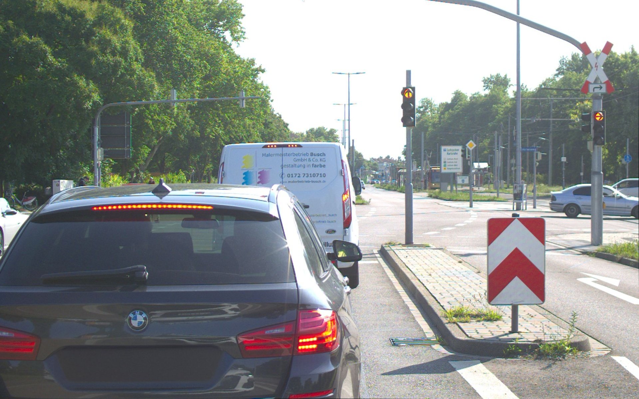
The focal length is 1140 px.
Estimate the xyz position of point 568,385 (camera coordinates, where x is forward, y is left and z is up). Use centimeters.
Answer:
(844, -186, -140)

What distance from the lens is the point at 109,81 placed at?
6052 cm

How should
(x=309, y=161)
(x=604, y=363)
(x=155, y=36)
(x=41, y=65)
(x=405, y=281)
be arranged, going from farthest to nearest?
1. (x=155, y=36)
2. (x=41, y=65)
3. (x=405, y=281)
4. (x=309, y=161)
5. (x=604, y=363)

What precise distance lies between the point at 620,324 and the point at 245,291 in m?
8.07

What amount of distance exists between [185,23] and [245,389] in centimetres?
6356

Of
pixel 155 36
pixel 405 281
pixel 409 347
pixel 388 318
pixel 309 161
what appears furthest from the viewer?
pixel 155 36

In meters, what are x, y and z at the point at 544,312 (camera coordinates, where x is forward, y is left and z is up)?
(11.85, -2.36, -1.21)

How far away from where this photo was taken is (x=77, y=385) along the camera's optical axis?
4339 mm

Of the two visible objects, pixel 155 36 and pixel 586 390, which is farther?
pixel 155 36

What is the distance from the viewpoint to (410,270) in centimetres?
1706

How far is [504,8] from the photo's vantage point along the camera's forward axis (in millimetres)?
26794

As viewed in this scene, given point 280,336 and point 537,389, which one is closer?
point 280,336

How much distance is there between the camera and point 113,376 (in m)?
4.51

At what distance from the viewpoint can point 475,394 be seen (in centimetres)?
796

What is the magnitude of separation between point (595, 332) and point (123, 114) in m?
55.5

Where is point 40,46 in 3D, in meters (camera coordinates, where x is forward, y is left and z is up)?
(55.60, 13.49, 7.22)

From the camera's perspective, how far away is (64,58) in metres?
55.6

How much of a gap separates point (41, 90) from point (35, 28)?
3890 millimetres

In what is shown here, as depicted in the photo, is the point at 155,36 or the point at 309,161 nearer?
the point at 309,161

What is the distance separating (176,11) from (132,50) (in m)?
7.80

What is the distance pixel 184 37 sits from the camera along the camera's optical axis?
2583 inches

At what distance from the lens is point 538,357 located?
31.1 feet

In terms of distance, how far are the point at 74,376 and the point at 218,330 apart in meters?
0.58
